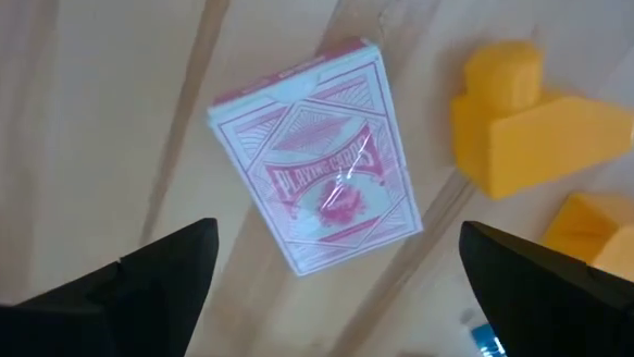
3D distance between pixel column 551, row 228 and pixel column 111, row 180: 9.3 inches
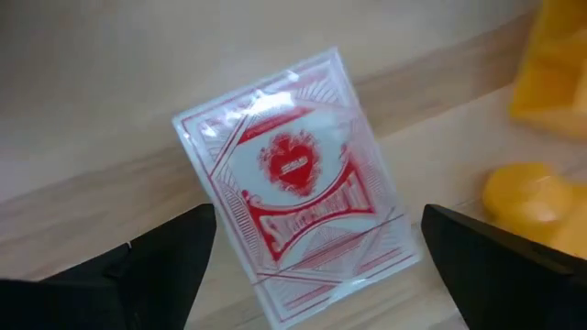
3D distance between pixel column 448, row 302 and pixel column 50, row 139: 7.6 inches
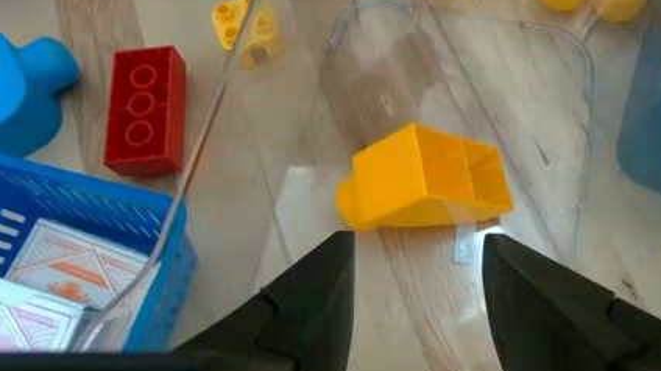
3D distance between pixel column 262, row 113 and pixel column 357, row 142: 2.2 inches
